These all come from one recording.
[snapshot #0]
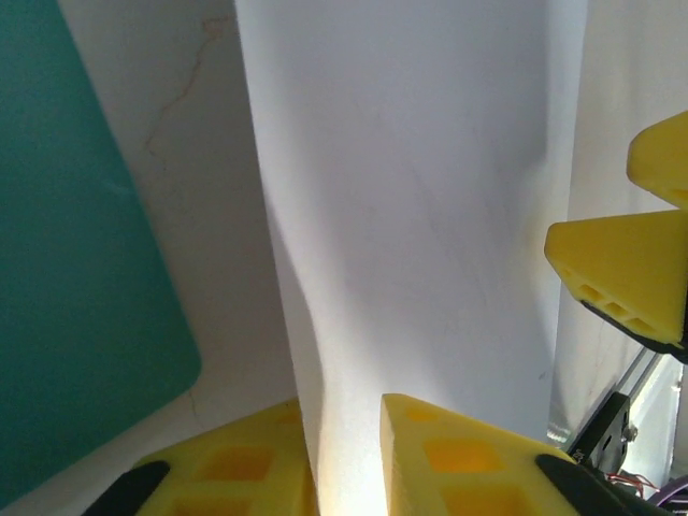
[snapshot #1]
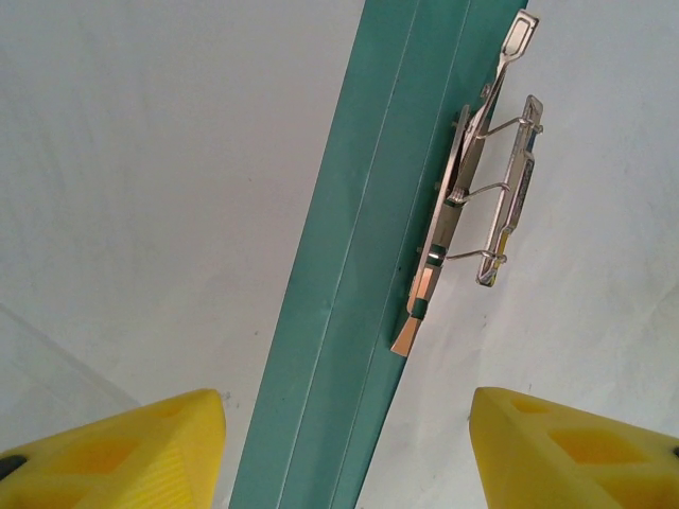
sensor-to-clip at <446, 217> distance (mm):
157
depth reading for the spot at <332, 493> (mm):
166
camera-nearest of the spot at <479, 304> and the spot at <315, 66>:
spot at <315, 66>
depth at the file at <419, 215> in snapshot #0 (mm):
141
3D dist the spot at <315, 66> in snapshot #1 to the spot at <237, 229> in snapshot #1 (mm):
61
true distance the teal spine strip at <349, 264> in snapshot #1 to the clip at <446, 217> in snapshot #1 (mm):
41
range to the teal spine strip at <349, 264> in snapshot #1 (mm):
154
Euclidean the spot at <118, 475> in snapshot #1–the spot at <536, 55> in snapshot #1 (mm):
193
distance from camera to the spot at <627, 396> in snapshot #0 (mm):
352
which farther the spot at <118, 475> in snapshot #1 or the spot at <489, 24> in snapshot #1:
spot at <489, 24> in snapshot #1
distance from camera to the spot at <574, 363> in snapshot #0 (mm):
260
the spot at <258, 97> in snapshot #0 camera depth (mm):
97
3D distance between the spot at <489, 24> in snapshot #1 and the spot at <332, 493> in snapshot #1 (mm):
195
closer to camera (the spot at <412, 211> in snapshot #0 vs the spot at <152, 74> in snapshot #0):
spot at <152, 74> in snapshot #0
